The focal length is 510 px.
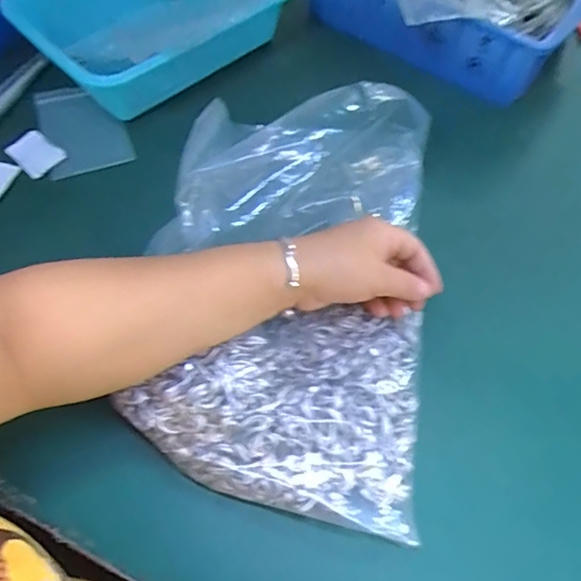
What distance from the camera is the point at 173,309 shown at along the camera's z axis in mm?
314

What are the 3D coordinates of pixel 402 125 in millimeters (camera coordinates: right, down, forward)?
(92, -136, 424)

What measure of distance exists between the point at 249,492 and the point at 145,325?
13.4cm

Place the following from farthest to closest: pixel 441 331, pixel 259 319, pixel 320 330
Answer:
pixel 441 331 > pixel 320 330 > pixel 259 319

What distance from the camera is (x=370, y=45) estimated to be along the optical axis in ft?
1.93

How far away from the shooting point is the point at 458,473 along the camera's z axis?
50.4 cm

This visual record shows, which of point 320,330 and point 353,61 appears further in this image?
point 353,61

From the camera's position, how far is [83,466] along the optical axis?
1.243ft

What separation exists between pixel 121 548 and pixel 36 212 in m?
0.36

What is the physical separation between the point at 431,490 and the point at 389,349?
0.634ft

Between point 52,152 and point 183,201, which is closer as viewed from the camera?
point 183,201

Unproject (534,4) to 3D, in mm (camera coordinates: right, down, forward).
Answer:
(250, -293, 526)

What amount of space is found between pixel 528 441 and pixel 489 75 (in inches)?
14.60

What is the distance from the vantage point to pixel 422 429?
19.75 inches

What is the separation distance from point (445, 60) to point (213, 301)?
0.40m

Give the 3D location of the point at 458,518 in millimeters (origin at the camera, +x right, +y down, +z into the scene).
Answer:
(164, 223, 503)

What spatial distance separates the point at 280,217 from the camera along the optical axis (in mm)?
396

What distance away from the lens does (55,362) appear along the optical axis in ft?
1.01

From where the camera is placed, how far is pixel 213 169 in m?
0.36

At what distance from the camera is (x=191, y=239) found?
0.36 meters

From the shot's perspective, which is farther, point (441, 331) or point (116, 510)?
point (441, 331)

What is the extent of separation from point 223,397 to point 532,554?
0.35 metres

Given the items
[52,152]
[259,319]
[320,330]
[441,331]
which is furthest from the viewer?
[52,152]
